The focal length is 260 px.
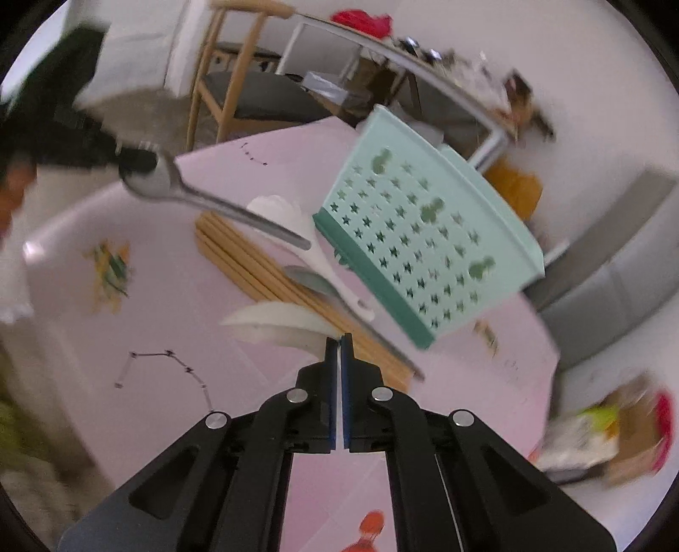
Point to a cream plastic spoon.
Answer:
[282,325]

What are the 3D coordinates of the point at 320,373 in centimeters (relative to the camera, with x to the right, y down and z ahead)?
(-0.6, 3.4, 9.1)

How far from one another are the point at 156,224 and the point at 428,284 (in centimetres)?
26.0

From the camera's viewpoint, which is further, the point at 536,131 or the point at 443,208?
the point at 536,131

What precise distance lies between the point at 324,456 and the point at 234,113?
675mm

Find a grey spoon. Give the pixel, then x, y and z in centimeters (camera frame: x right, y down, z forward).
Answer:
[308, 278], at (-2.6, -0.2, 24.5)

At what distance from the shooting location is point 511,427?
0.859 feet

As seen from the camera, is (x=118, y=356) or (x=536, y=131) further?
(x=536, y=131)

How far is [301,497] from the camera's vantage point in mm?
142

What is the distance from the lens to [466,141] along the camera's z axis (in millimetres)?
1468

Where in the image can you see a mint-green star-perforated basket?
[425,238]

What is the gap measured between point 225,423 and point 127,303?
16.5 cm

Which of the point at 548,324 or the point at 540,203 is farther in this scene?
the point at 540,203

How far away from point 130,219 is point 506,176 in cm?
172.6

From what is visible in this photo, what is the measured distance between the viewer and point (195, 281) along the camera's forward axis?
197 mm

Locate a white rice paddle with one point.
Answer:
(293,225)

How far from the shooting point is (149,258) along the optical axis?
18.5cm

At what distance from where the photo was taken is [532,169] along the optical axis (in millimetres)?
1391

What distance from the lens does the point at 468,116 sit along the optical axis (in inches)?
53.19

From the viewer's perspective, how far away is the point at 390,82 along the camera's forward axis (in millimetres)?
1562

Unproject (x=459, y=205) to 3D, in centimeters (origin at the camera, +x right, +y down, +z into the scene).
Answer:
(9.1, -5.5, 17.2)
